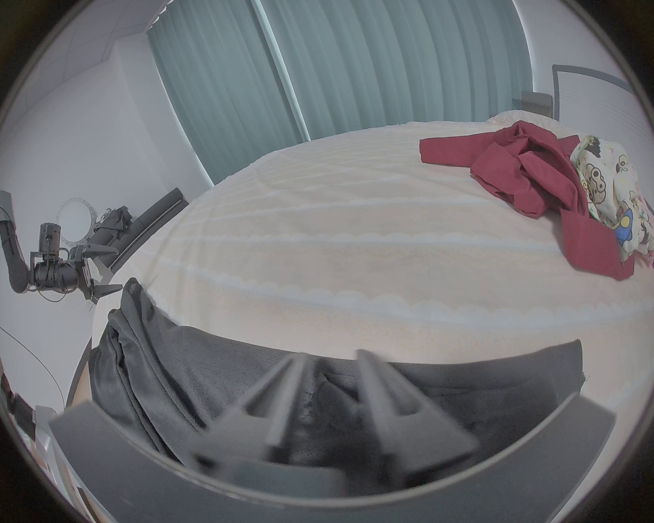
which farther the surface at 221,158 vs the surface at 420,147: The surface at 221,158
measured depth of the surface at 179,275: 247 mm
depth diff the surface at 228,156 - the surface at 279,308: 1513 mm
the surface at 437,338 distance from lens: 93 mm
